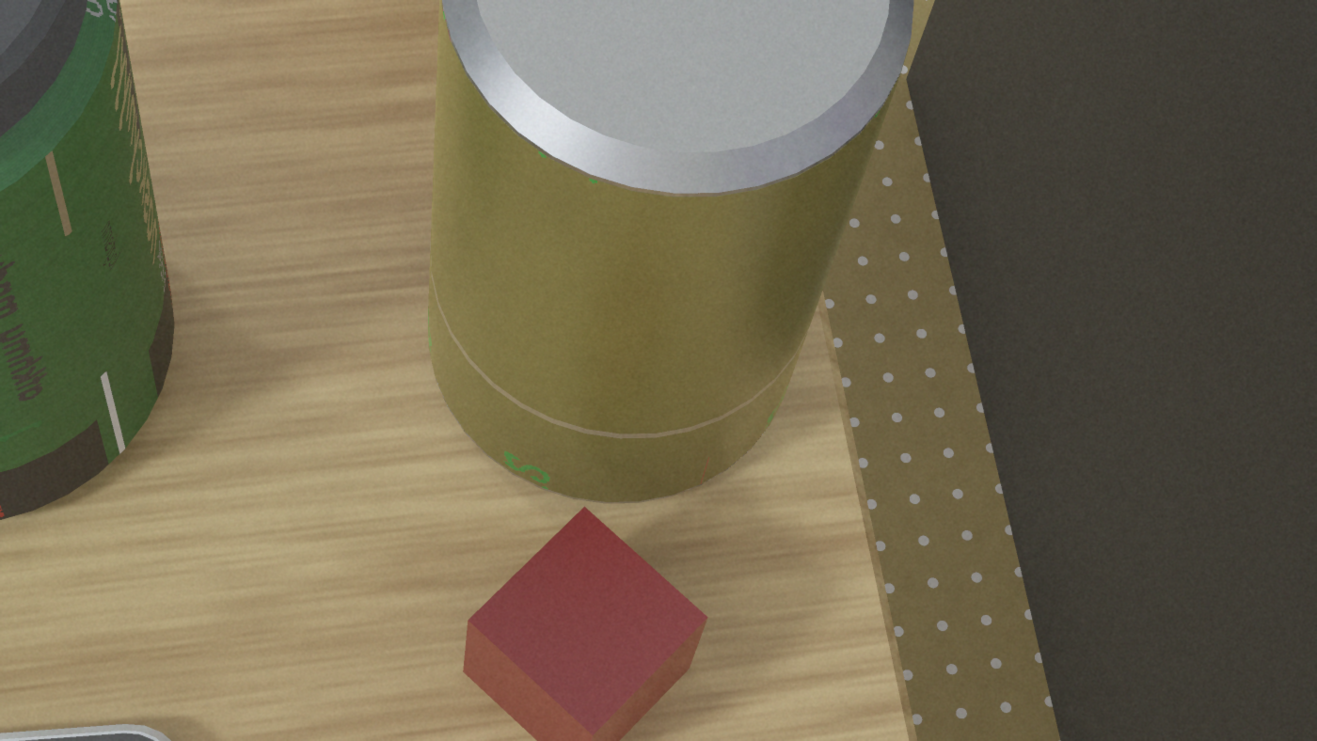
> The can located at (642, 222) is how far from the camera? Use inches. Leave out the unit.
13.4
> Which is closer: pixel (1253, 141), the cube located at (582, 638)?
cube located at (582, 638)
> What's the as-the-crow-flies distance from the cube located at (582, 638) to the can located at (642, 222)? Use inches. Leave out the unit.
3.5
> Estimate the camera's range to pixel (1201, 232). Use inches. Leave out the unit.
42.5
> In terms of distance from the camera, by what margin does pixel (1148, 101) exceed pixel (107, 254)? Use inches. Leave out the unit.
29.6
> Give the depth of pixel (1068, 150) relative to the camera. Use inches. Leave out the unit.
48.9
